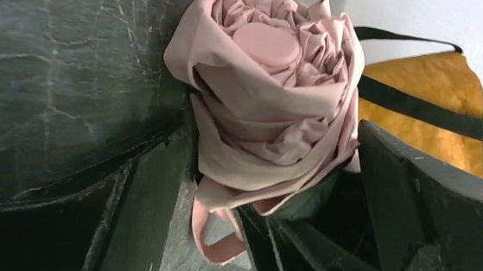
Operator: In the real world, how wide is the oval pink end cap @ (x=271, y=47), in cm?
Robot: 2.3 centimeters.
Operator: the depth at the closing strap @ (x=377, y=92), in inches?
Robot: 18.5 inches.
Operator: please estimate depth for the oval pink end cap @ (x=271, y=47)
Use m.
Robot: 0.115 meters.
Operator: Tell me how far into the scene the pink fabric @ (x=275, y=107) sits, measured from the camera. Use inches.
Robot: 4.4 inches.
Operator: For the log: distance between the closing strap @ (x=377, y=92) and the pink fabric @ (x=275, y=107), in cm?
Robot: 38.8 centimeters.
